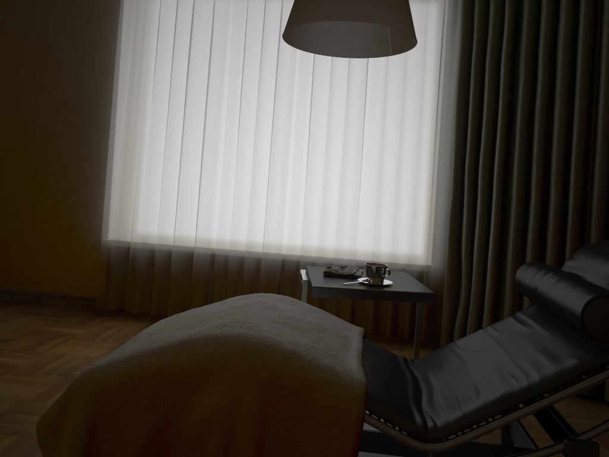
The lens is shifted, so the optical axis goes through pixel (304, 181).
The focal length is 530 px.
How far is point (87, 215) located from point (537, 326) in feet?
9.26

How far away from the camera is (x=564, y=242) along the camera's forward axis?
8.51 ft

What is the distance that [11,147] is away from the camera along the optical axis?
3.51 meters

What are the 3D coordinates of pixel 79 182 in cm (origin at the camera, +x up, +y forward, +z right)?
(-1, 346, -148)

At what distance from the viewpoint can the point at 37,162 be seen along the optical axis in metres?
3.49

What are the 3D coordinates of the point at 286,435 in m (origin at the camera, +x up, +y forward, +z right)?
(-0.65, 1.35, -0.05)

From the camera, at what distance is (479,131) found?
2.93 metres

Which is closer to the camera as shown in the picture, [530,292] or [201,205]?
[530,292]

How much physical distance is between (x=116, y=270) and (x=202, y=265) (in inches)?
22.0

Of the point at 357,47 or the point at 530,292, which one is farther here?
the point at 357,47

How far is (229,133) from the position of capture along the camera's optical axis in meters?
3.26

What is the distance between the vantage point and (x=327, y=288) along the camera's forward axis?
2094 mm

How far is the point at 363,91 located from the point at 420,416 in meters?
2.13

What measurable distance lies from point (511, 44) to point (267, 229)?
1722mm

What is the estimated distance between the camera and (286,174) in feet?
10.6

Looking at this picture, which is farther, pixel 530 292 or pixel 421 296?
pixel 421 296

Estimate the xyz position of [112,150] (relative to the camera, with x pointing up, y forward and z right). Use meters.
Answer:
(0.20, 3.35, -1.23)

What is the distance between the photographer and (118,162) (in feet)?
11.0

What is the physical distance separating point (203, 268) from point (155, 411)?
6.18 ft

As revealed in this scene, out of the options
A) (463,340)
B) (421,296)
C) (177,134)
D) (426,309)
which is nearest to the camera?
(463,340)

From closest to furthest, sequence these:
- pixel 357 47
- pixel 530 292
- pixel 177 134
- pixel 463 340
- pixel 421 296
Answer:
1. pixel 530 292
2. pixel 463 340
3. pixel 357 47
4. pixel 421 296
5. pixel 177 134

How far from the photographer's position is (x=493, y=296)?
2.74 meters

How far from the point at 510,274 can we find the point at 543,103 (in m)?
0.88
